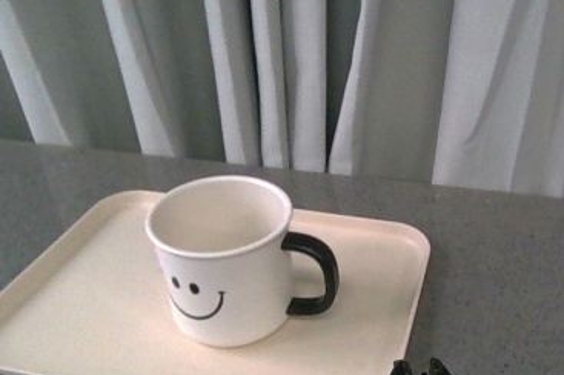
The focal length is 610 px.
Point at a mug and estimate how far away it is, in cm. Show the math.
Location: (217, 229)
Edges: (218, 178), (270, 334)
Size in the image = √((270 - 218)² + (334 - 178)²) = 164 px
Actual size ≈ 11.6 cm
Distance from the camera = focal length × actual size / size in the image = 610 × 11.6 / 164 = 43.1 cm
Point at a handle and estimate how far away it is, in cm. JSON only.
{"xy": [309, 245], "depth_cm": 39.9}
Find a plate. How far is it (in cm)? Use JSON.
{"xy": [80, 321], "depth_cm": 44.6}
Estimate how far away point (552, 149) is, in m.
0.566
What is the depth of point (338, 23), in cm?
54.3
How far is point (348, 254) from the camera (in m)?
0.516
